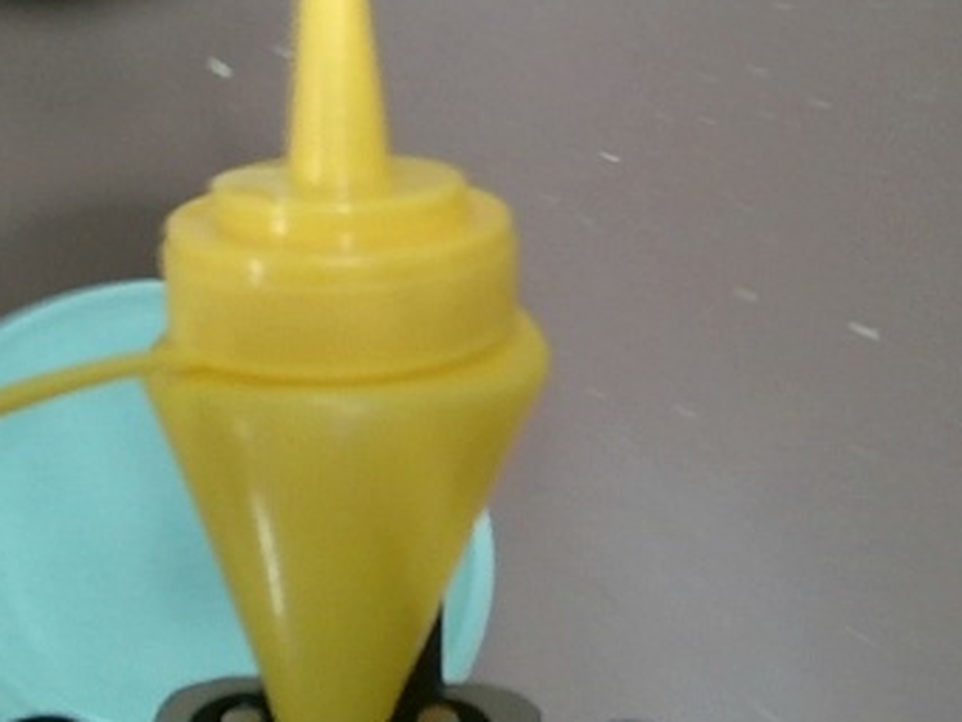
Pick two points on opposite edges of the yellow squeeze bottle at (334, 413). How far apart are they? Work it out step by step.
Real span ≈ 3.9 cm
Opposite edges: (180, 458), (544, 352)
Span in the image = √((544 − 180)² + (458 − 352)²) = 379 px
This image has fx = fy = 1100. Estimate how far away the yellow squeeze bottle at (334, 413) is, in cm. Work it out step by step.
Depth = focal length × real span ÷ span in the image = 1100 × 3.9 ÷ 379 = 11.3 cm
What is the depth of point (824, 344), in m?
0.382
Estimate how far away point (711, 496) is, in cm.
39.1
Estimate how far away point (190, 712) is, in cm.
12.3
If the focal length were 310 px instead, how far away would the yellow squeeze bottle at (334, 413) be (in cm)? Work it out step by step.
Depth = focal length × real span ÷ span in the image = 310 × 3.9 ÷ 379 = 3.2 cm
